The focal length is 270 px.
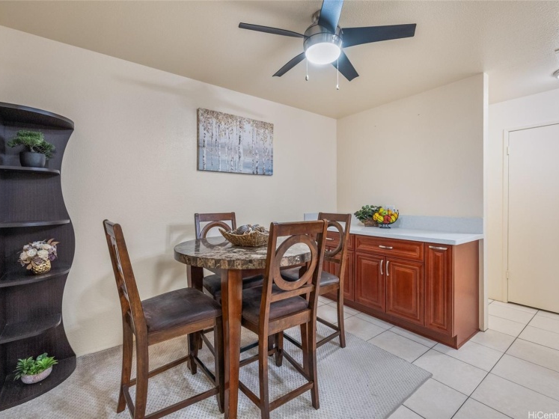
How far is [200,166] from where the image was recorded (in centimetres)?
270

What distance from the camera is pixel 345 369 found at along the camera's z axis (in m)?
1.96

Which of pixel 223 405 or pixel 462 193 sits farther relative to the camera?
pixel 462 193

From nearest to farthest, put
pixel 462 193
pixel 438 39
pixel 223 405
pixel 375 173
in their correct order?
pixel 223 405 < pixel 438 39 < pixel 462 193 < pixel 375 173

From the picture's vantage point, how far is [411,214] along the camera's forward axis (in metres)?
3.15

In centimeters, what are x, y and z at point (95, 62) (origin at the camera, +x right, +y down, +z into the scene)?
(-150, -120, 218)

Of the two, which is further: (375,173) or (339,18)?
(375,173)

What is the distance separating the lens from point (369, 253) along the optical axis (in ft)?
9.11

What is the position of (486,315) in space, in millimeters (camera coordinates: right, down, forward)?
(1982, 1012, 2593)

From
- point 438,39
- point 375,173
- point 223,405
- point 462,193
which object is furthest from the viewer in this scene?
point 375,173

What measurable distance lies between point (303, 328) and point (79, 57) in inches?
104

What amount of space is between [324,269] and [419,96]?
2.28 m

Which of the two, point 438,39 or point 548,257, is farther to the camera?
point 548,257

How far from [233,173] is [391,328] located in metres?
2.24

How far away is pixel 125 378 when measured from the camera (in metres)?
1.49

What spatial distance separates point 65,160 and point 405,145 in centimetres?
335

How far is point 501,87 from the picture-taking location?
286 centimetres

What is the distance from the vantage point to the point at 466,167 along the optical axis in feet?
8.80

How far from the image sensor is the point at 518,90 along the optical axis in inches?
116

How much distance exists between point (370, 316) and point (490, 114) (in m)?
2.88

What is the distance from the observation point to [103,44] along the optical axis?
208 cm

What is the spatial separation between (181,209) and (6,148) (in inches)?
50.3

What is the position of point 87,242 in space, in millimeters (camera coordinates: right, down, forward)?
(-1542, 268, 2147)
